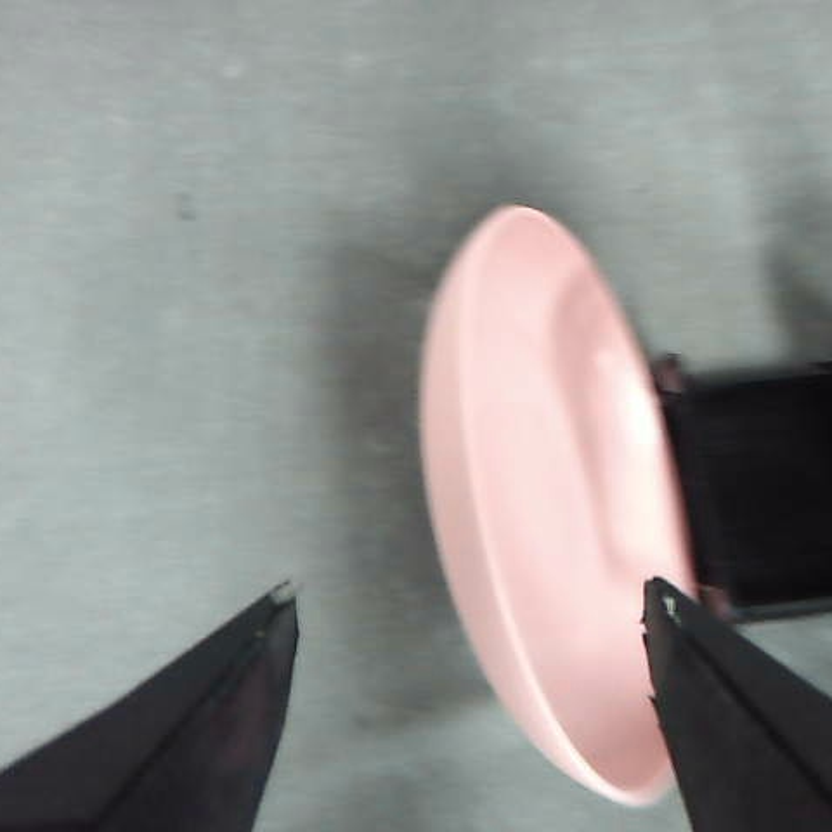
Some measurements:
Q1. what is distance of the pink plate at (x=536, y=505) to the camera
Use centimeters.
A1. Approximately 30.3 cm.

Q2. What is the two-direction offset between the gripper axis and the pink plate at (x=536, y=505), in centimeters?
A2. Shift 2.4 cm to the right and 6.7 cm down.

